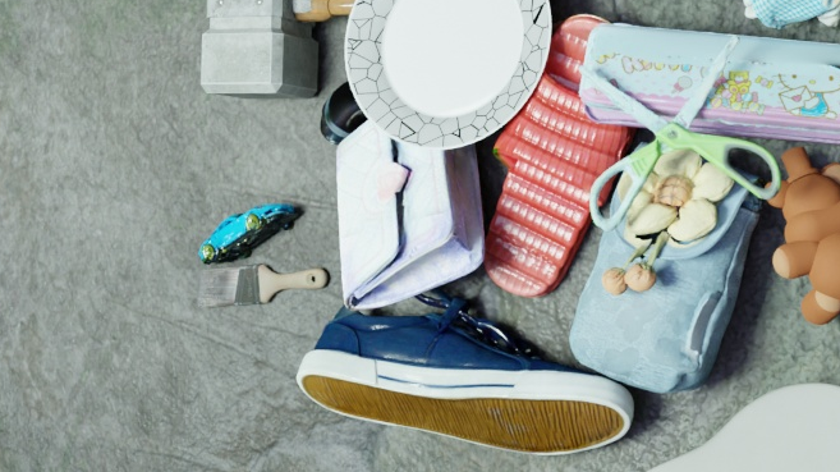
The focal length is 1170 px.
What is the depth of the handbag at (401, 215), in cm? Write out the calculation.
Edges: (368, 121), (368, 309)
Real size across the line of sight ≈ 15.9 cm
Apparent size = 309 - 121 = 188 px
Depth = focal length * real size / apparent size = 1170 * 15.9 / 188 = 99.0 cm
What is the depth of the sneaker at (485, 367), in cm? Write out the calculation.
Edges: (305, 354), (632, 422)
Real size across the line of sight ≈ 28.3 cm
Apparent size = sqrt((632 - 305)^2 + (422 - 354)^2) = 334 px
Depth = focal length * real size / apparent size = 1170 * 28.3 / 334 = 99.1 cm
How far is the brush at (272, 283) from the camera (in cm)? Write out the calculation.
Edges: (199, 289), (329, 280)
Real size across the line of sight ≈ 12.5 cm
Apparent size = sqrt((329 - 199)^2 + (289 - 280)^2) = 130 px
Depth = focal length * real size / apparent size = 1170 * 12.5 / 130 = 112.5 cm
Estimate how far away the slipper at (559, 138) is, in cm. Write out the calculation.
Edges: (606, 20), (485, 271)
Real size across the line of sight ≈ 22.8 cm
Apparent size = sqrt((606 - 485)^2 + (271 - 20)^2) = 279 px
Depth = focal length * real size / apparent size = 1170 * 22.8 / 279 = 95.6 cm
